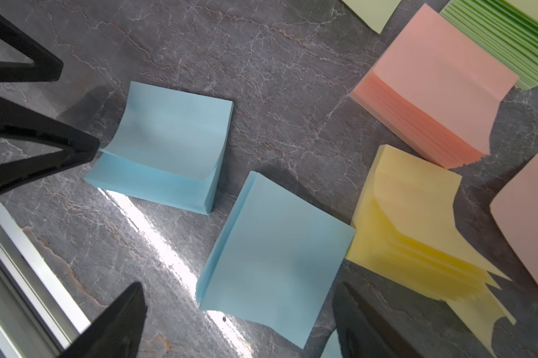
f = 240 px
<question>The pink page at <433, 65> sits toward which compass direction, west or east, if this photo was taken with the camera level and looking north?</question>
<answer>east</answer>
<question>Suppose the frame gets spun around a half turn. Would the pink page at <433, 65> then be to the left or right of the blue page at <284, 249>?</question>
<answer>left</answer>
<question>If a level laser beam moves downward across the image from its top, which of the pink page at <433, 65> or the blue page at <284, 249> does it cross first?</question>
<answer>the pink page</answer>
